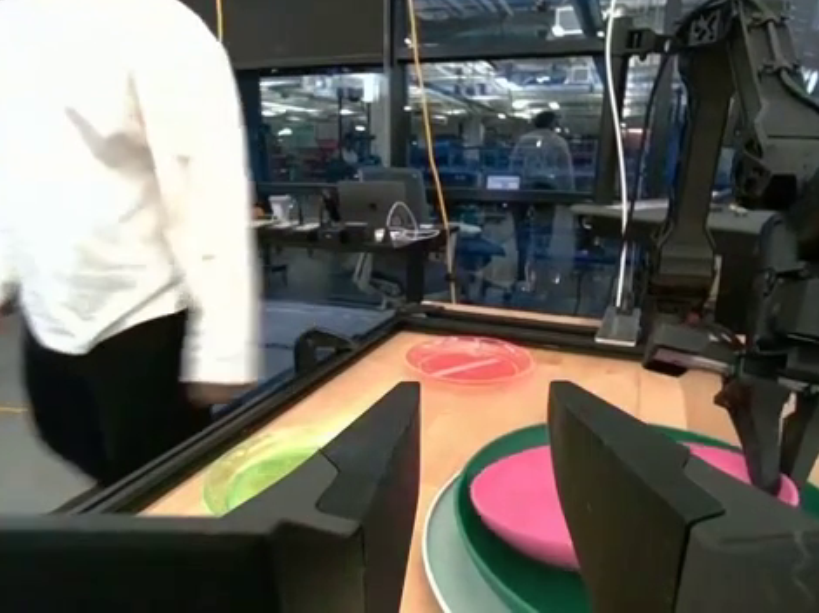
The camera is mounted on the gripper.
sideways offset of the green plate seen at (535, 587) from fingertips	Right 4.8 centimetres
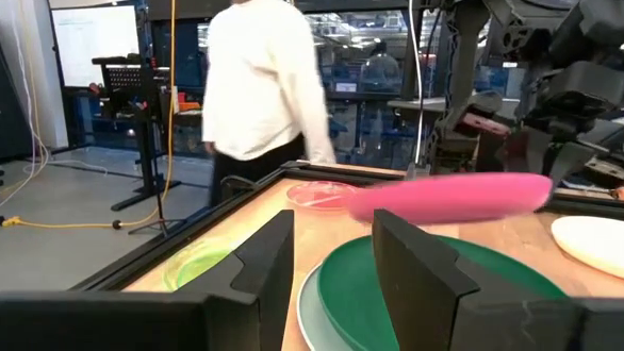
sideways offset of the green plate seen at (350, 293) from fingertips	Right 4.4 centimetres
